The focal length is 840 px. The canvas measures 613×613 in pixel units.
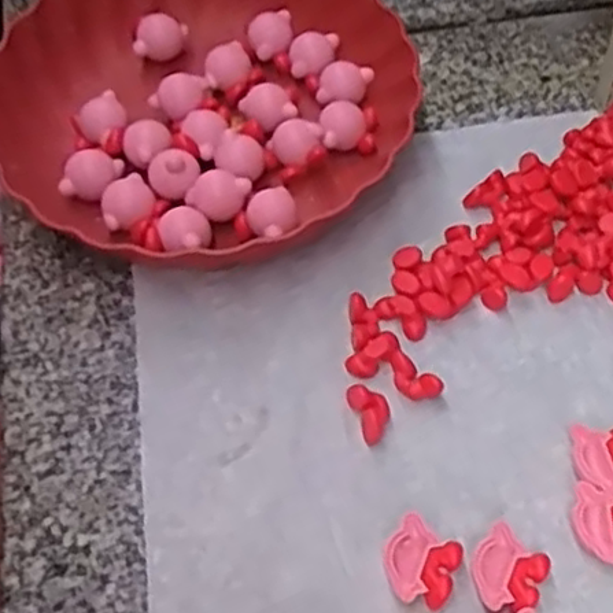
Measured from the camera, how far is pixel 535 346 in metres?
0.45

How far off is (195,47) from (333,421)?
27.6cm

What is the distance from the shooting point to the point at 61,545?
0.41m

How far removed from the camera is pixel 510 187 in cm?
49.2

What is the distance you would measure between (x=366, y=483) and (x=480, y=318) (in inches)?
4.49

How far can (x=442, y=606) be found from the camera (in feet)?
1.23

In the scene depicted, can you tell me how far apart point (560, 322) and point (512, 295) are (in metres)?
0.03

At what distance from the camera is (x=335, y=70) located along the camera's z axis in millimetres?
534

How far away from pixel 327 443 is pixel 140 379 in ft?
0.34

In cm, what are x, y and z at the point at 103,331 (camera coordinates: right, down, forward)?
(-10.7, 1.4, 47.3)

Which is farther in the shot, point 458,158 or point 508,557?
point 458,158

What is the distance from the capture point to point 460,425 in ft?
1.40

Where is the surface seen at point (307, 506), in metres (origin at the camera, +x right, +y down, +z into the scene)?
(0.002, 0.097, 0.409)

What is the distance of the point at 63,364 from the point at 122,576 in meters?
0.12

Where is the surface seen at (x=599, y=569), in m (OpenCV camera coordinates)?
(0.137, 0.123, 0.379)

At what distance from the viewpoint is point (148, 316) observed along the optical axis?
1.560ft

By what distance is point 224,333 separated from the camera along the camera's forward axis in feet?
1.52

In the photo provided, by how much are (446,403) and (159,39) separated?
0.998 ft

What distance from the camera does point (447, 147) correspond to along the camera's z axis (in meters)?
0.53

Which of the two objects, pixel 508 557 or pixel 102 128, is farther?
pixel 102 128
